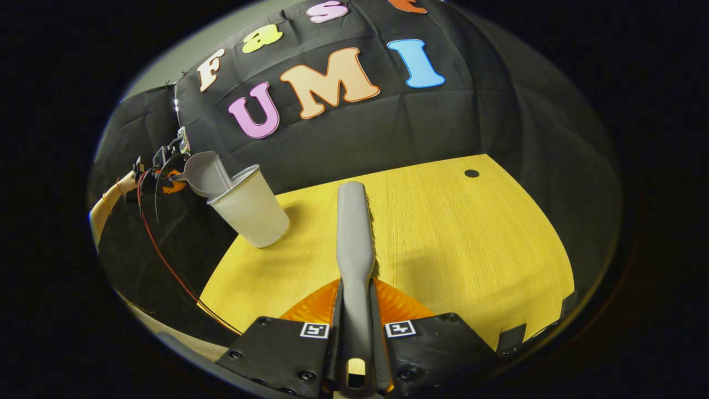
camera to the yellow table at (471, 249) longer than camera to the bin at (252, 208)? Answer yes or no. No
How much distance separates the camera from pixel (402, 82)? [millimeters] ~628 mm
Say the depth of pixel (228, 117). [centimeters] ~76.4 cm
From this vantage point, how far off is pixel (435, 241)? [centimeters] ~40.0 cm
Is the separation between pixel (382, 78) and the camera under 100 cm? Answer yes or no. Yes
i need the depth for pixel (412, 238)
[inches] ~17.1 in
